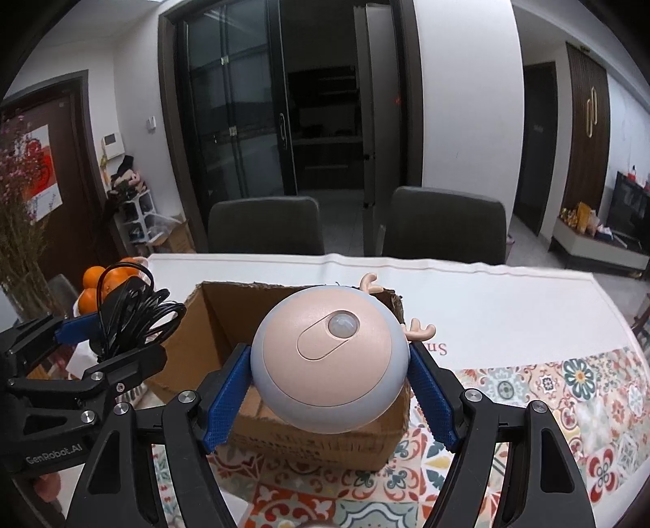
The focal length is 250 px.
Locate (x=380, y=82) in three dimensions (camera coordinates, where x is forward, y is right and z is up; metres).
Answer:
(1.062, 0.292, 1.106)

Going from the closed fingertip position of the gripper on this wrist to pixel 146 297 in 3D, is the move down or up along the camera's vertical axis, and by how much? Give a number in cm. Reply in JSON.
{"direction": "up", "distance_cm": 2.6}

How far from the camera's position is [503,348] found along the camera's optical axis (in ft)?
1.072

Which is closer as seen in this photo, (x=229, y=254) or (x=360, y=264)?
(x=360, y=264)

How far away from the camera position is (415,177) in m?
1.170

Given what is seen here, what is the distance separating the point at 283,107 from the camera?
3.696 feet

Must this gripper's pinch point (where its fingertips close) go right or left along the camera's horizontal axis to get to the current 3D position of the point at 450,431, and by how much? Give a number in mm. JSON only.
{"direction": "right", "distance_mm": 36}

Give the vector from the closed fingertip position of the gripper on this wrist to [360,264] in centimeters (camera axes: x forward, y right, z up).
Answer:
(42.3, 7.0, 7.0)

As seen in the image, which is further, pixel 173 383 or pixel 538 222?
pixel 538 222

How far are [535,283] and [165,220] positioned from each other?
1.968m

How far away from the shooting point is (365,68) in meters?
1.032

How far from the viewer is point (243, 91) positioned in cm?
109.3

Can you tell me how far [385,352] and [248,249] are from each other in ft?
2.127

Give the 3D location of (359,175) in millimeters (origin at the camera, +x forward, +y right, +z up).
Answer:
(3014, 398, 1340)

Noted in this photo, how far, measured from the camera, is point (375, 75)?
40.99 inches

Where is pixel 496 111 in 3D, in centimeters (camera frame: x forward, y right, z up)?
(83.5, 85.1, 85.6)

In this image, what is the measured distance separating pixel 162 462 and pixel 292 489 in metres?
0.184

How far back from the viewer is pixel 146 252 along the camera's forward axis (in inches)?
59.40

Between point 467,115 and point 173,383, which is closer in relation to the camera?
point 173,383

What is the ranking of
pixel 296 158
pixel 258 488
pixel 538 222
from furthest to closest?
pixel 296 158 → pixel 538 222 → pixel 258 488

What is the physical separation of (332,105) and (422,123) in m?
2.240

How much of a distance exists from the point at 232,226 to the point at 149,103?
4.729 ft

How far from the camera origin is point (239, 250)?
68.6cm

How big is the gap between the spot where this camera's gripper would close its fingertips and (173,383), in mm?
195

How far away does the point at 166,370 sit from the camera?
0.200 metres

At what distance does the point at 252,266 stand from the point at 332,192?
9.431ft

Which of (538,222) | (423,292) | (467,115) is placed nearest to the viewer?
(423,292)
